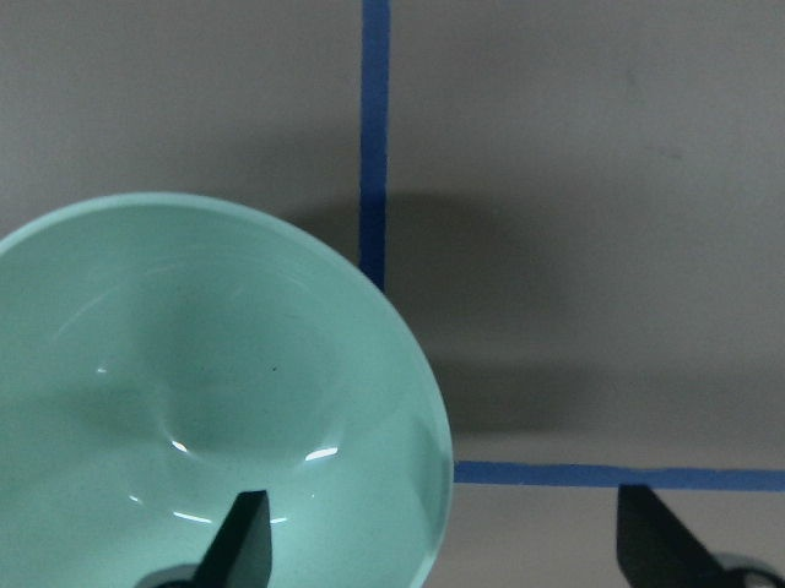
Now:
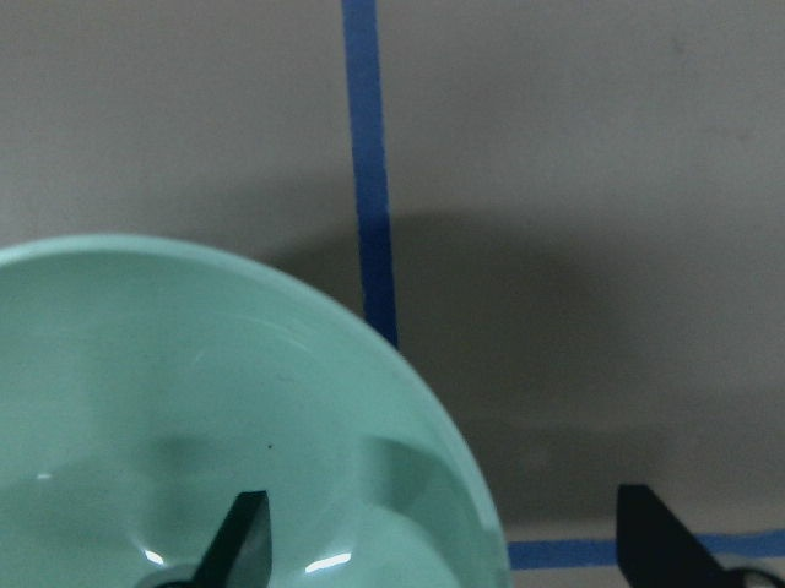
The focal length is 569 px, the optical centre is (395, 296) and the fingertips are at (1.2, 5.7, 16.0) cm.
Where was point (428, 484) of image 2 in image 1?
[400, 407]
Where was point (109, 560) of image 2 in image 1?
[140, 446]
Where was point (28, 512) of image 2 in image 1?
[77, 406]
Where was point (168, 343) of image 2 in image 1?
[199, 280]
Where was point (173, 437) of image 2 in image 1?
[201, 355]
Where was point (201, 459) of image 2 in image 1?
[218, 375]
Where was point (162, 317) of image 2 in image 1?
[200, 257]
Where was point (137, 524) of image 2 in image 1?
[167, 422]
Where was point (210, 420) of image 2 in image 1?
[228, 344]
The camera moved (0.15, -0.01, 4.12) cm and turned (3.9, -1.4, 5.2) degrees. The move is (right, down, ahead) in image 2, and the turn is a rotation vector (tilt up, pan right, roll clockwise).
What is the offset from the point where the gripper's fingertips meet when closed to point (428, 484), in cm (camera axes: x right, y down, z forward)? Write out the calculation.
In image 1: (400, 407)
Lens distortion: small
Without the rotation = (400, 407) rotated by (-3.9, 1.4, -5.2) degrees = (426, 446)
Disparity in y = 446 - 484 = -38 px
Pixels from centre = 446 - 296 = 150 px
Depth = (focal length * move down - pixels from centre * move ahead) / disparity = (569 * (-0.01) - 150 * 4.12) / (-38) = (-5.69 - 618) / (-38) = -623.69 / (-38) = 16.4 cm
Right of the camera = (x - centre x) * depth / focal length = (428 - 395) * 16.4 / 569 = 1.0 cm
Down from the camera = (y - centre y) * depth / focal length = (484 - 296) * 16.4 / 569 = 5.4 cm
From the fingertips = (right, down, depth) - fingertips = (1.0, 5.4, 16.4) - (1.2, 5.7, 16.0) = (-0.2, -0.3, 0.4) cm
Is that point where the fingertips would close? yes
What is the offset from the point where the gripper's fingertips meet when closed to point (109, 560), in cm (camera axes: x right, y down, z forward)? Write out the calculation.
In image 1: (140, 446)
Lens distortion: small
Without the rotation = (140, 446) rotated by (-3.9, 1.4, -5.2) degrees = (168, 509)
Disparity in x = 168 - 109 = 59 px
Pixels from centre = 168 - 395 = -227 px
Depth = (focal length * move right - pixels from centre * move ahead) / disparity = (569 * 0.15 - (-227) * 4.12) / 59 = (85.35 - (-935.24)) / 59 = 1020.59 / 59 = 17.3 cm
Right of the camera = (x - centre x) * depth / focal length = (109 - 395) * 17.3 / 569 = -8.7 cm
Down from the camera = (y - centre y) * depth / focal length = (560 - 296) * 17.3 / 569 = 8.0 cm
From the fingertips = (right, down, depth) - fingertips = (-8.7, 8.0, 17.3) - (1.2, 5.7, 16.0) = (-9.9, 2.3, 1.3) cm
Is that point where the fingertips would close? no
